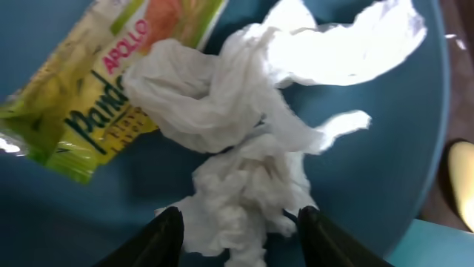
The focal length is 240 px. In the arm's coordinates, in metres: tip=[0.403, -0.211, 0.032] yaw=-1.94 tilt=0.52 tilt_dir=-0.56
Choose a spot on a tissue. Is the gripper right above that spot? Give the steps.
Tissue: pixel (244, 149)
Spot straight below the gripper: (235, 216)
Error right in the picture ≈ 0.004 m
Error up in the picture ≈ 0.027 m
Picture right, in the arm's axes = (cos(yaw), sin(yaw)) = (cos(-1.94), sin(-1.94)) = (-0.361, -0.933)
Picture up, in the arm's axes = (-sin(yaw), cos(yaw)) = (0.933, -0.361)
Move = error right × picture right + error up × picture up = 0.004 × (-0.361, -0.933) + 0.027 × (0.933, -0.361) = (0.024, -0.013) m
Goal = tip + move = (0.403, -0.211) + (0.024, -0.013) = (0.427, -0.224) m
Length of the move = √(0.024² + (-0.013)²) = 0.027 m
Lined up (within 0.02 m)? 0.027 ≥ 0.02, so no
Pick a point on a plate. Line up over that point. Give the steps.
Plate: pixel (385, 186)
Spot straight below the gripper: (235, 216)
Error right in the picture ≈ 0.062 m
Error up in the picture ≈ 0.012 m
Picture right, in the arm's axes = (cos(yaw), sin(yaw)) = (cos(-1.94), sin(-1.94)) = (-0.361, -0.933)
Picture up, in the arm's axes = (-sin(yaw), cos(yaw)) = (0.933, -0.361)
Move = error right × picture right + error up × picture up = 0.062 × (-0.361, -0.933) + 0.012 × (0.933, -0.361) = (-0.011, -0.062) m
Goal = tip + move = (0.403, -0.211) + (-0.011, -0.062) = (0.392, -0.273) m
Length of the move = √((-0.011)² + (-0.062)²) = 0.063 m
Already lined up (within 0.02 m)? 0.063 ≥ 0.02, so no
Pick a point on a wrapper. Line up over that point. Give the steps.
Wrapper: pixel (97, 97)
Spot straight below the gripper: (235, 216)
Error right in the picture ≈ -0.062 m
Error up in the picture ≈ 0.050 m
Picture right, in the arm's axes = (cos(yaw), sin(yaw)) = (cos(-1.94), sin(-1.94)) = (-0.361, -0.933)
Picture up, in the arm's axes = (-sin(yaw), cos(yaw)) = (0.933, -0.361)
Move = error right × picture right + error up × picture up = -0.062 × (-0.361, -0.933) + 0.050 × (0.933, -0.361) = (0.069, 0.040) m
Goal = tip + move = (0.403, -0.211) + (0.069, 0.040) = (0.472, -0.171) m
Length of the move = √(0.069² + 0.040²) = 0.080 m
Already lined up (within 0.02 m)? 0.080 ≥ 0.02, so no
